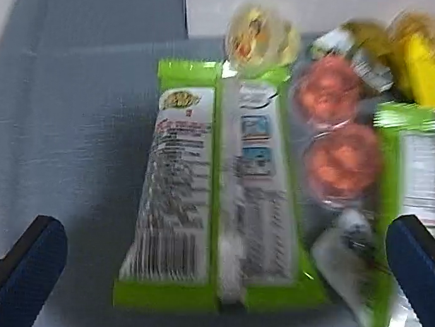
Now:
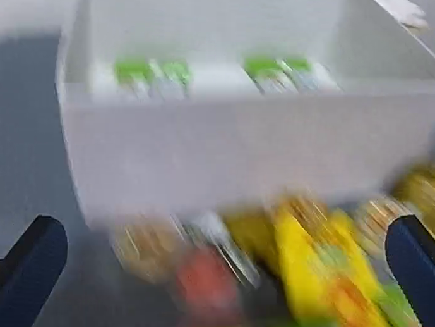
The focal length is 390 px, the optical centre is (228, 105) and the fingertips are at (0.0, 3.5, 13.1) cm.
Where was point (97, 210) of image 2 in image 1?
[204, 19]
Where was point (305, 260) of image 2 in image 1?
[432, 69]
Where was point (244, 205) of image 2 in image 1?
[363, 22]
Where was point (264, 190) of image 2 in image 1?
[384, 12]
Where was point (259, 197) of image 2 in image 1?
[380, 18]
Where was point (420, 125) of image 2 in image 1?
out of view
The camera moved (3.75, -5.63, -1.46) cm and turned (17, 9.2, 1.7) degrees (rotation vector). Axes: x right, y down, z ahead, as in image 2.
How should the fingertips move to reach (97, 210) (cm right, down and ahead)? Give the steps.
Same point in image 1: (204, 19)
Lens distortion: too large to triangulate
Estimated depth ~ 25.5 cm
Right of the camera ~ -9.2 cm
Down from the camera ~ 7.3 cm
Offset = (right, down, depth) - fingertips = (-9.2, 7.3, 25.5) - (0.0, 3.5, 13.1) = (-9.2, 3.8, 12.4) cm
Would the fingertips close on that exact spot? no
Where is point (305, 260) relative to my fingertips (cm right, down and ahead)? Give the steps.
Same point in image 1: (432, 69)
Lens distortion: too large to triangulate
Estimated depth ~ 23.9 cm
Right of the camera ~ 5.0 cm
Down from the camera ~ 10.2 cm
Offset = (right, down, depth) - fingertips = (5.0, 10.2, 23.9) - (0.0, 3.5, 13.1) = (5.0, 6.7, 10.8) cm
Would the fingertips close on that exact spot? no
